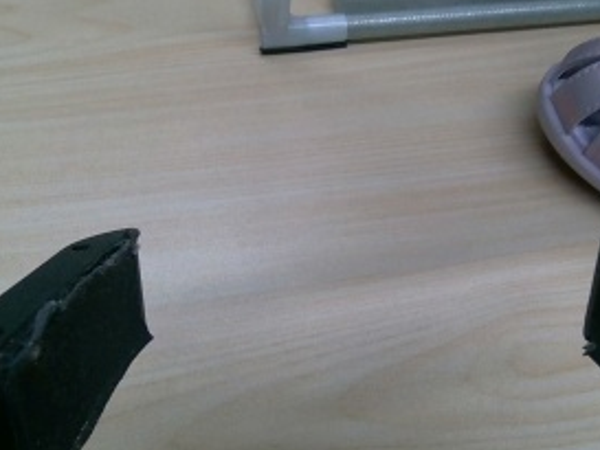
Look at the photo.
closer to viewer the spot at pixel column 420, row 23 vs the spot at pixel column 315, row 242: the spot at pixel column 315, row 242
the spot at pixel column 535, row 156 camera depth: 0.176 m
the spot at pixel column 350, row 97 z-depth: 0.190 m
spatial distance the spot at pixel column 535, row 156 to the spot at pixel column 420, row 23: 0.077 m
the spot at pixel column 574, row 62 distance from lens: 0.160 m
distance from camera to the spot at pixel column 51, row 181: 0.167 m
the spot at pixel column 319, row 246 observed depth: 0.154 m
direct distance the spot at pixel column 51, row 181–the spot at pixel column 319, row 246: 0.095 m
